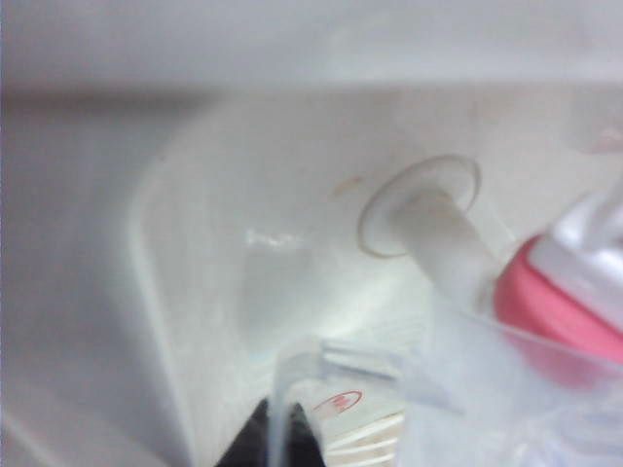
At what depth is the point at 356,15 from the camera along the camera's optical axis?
75 millimetres

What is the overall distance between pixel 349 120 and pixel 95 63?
4.4 centimetres

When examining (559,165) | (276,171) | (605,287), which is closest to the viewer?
(605,287)

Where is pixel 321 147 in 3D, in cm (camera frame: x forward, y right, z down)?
(8.7, 0.0, -1.7)

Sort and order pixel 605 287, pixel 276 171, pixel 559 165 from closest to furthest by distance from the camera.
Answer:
pixel 605 287, pixel 276 171, pixel 559 165

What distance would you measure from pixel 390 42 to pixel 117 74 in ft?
0.152

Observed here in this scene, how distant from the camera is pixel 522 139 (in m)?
0.110

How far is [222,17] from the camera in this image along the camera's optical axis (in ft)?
0.223

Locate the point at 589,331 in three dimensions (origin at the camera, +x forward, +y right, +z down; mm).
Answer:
(65, 39, 14)

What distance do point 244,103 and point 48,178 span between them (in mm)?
34

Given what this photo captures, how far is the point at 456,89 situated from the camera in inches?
3.61

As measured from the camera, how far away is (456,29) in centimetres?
8.4

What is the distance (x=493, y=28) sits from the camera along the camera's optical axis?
87mm

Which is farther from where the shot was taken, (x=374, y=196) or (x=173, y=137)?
(x=374, y=196)

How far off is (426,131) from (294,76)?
3.4 centimetres

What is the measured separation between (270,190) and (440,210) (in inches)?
1.69

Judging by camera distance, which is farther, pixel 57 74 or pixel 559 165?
pixel 559 165

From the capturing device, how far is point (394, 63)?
3.25 inches

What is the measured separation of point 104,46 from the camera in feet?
0.212

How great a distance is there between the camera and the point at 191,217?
8.5 centimetres

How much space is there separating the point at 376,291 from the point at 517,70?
6.5 cm

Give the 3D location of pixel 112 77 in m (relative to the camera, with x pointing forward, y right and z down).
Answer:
(0.067, -0.031, -0.024)

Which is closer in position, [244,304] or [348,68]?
[348,68]
